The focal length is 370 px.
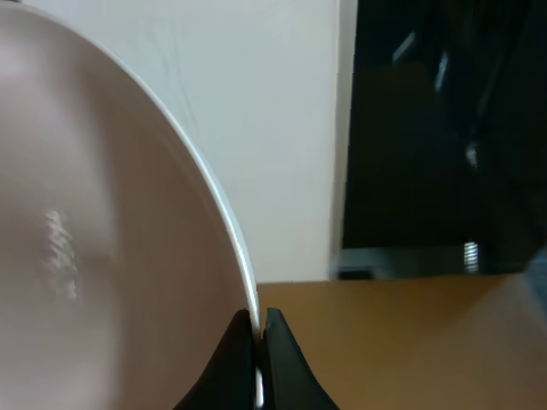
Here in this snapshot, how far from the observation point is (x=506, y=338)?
2.432ft

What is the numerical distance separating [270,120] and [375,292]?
49.7cm

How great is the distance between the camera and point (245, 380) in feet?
0.200

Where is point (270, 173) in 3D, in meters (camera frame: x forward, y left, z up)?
(0.615, 0.005, 0.052)

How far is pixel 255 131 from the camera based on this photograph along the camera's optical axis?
547 mm

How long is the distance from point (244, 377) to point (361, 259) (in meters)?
0.827

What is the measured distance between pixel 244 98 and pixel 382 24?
20.6cm

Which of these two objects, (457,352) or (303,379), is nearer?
(303,379)

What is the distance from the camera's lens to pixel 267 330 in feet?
0.258

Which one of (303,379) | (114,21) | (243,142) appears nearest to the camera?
(303,379)

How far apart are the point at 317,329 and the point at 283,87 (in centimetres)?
51.5

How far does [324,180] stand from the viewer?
64.2 centimetres

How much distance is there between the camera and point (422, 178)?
0.699 meters

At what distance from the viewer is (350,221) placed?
2.537 ft

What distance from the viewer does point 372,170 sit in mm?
674

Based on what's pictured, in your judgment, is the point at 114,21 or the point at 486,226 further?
the point at 486,226

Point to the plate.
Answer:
[41,229]

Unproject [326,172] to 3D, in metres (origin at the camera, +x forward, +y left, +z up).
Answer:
(0.628, -0.088, 0.055)
